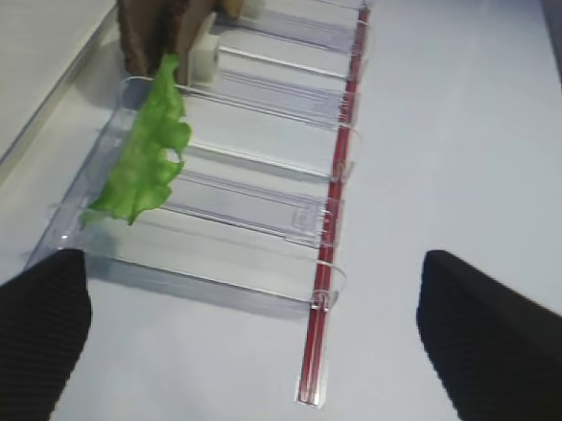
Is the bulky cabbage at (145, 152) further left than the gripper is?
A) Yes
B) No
A) Yes
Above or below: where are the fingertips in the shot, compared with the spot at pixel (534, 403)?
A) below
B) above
B) above
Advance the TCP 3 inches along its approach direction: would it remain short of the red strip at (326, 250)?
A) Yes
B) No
A) Yes
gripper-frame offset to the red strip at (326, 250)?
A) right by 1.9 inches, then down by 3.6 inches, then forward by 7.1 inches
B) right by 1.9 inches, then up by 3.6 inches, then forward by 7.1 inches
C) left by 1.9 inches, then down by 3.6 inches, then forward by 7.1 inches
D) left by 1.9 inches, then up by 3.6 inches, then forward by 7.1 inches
A) right by 1.9 inches, then down by 3.6 inches, then forward by 7.1 inches
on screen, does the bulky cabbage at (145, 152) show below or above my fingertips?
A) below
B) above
B) above
